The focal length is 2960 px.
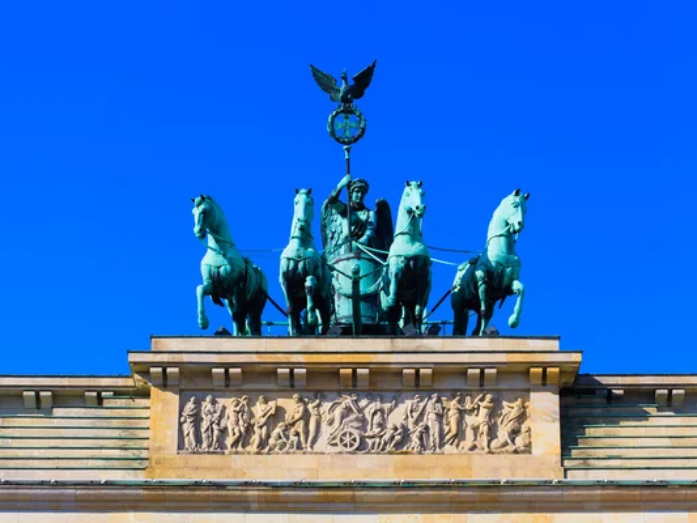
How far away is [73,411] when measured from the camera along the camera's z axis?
46427 mm

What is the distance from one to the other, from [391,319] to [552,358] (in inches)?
121

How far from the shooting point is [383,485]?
148 ft

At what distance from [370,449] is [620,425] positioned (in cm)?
392

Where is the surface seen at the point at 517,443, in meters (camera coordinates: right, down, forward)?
(2.61, 2.82, 45.74)

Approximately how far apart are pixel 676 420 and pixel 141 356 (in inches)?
330

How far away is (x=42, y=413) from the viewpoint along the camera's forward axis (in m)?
46.5

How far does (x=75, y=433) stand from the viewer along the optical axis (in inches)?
1817

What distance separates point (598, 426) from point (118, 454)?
7460 millimetres

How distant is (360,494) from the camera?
148 feet

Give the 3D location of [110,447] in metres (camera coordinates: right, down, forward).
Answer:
(-3.69, 2.89, 45.89)

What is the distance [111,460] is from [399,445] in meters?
4.45

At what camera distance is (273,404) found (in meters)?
46.0

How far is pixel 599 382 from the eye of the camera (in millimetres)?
46357

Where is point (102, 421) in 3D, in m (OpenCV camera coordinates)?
(-3.84, 2.50, 46.27)

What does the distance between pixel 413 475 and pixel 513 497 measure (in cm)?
160

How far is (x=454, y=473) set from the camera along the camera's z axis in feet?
149

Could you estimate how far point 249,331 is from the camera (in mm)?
48477
